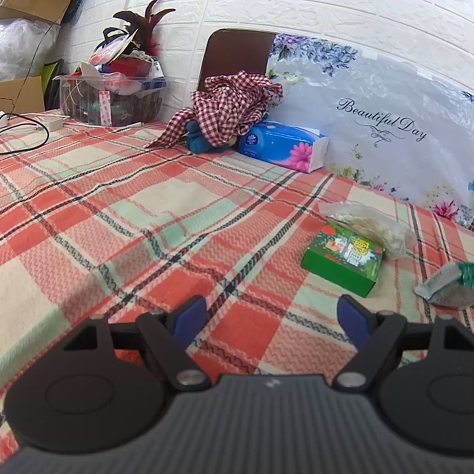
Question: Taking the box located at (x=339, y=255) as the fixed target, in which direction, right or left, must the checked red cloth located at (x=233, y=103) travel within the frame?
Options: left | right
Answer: right

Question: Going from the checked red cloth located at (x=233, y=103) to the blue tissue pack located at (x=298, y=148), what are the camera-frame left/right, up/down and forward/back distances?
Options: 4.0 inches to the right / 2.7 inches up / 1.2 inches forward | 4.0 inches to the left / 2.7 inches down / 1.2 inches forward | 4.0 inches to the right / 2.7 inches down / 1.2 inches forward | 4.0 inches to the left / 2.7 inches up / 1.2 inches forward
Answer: 4.0 inches to the right / 2.7 inches down / 1.2 inches forward

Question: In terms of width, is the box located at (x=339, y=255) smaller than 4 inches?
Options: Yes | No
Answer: Yes

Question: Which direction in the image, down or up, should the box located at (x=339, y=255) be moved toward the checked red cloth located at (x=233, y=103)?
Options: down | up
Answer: up

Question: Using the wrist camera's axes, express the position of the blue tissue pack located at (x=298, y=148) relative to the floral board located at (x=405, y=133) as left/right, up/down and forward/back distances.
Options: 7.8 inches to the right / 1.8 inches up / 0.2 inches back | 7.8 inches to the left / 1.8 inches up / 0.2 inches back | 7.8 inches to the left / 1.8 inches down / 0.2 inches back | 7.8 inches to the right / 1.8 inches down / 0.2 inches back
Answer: 7.8 inches to the left / 1.8 inches down / 0.2 inches back

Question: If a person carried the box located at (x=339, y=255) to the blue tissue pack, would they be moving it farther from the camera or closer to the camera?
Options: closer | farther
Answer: farther

